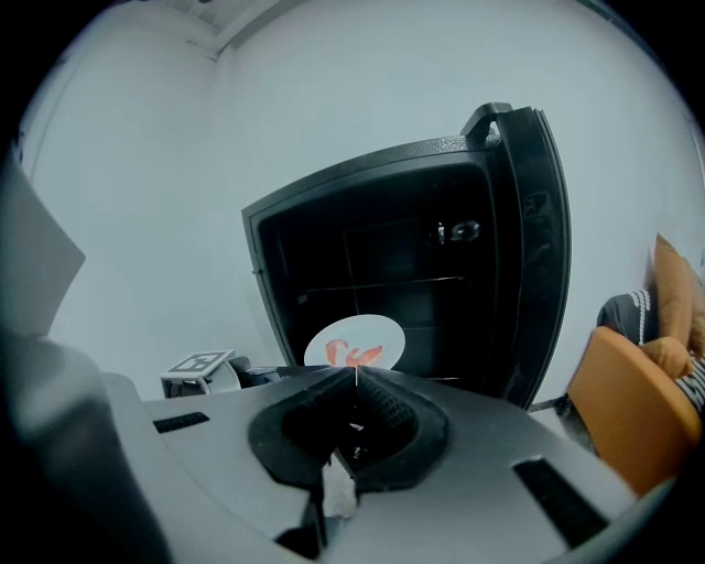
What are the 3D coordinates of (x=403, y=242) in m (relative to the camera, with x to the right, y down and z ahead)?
(0.145, -0.113, 0.468)

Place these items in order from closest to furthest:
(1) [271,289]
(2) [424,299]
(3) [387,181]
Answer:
1. (3) [387,181]
2. (1) [271,289]
3. (2) [424,299]

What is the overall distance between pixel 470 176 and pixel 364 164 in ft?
0.406

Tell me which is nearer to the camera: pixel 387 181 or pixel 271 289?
pixel 387 181

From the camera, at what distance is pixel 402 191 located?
20.7cm

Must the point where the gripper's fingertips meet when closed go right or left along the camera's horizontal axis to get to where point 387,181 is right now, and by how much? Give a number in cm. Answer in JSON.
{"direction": "right", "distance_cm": 4.6}

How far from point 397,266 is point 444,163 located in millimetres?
361

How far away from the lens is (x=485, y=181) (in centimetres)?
13.4

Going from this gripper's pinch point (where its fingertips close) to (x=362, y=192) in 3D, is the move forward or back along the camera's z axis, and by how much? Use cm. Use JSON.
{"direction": "forward", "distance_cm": 9.3}

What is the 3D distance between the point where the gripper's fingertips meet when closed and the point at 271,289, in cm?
21.4

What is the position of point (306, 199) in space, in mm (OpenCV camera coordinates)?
(-64, -110, 206)

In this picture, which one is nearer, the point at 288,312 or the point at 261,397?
the point at 261,397

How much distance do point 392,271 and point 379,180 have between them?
0.352 m

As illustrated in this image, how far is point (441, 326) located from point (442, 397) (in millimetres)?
506

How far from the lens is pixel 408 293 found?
1.654 ft

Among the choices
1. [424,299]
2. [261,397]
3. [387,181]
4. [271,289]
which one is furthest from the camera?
[424,299]

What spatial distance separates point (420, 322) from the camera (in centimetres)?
51.5

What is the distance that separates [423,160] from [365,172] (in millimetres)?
67

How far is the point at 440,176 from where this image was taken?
0.536 ft

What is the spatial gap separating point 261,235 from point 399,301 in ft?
1.394

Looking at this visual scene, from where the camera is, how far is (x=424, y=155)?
0.148 m

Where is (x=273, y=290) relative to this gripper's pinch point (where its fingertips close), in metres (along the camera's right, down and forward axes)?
(-0.132, -0.038, 0.164)

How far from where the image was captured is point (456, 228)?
195 mm

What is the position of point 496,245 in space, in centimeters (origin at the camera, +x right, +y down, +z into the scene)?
(15.3, -3.9, 14.5)

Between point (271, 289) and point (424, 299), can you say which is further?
point (424, 299)

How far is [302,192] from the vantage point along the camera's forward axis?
0.672 ft

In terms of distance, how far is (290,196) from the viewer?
0.697 ft
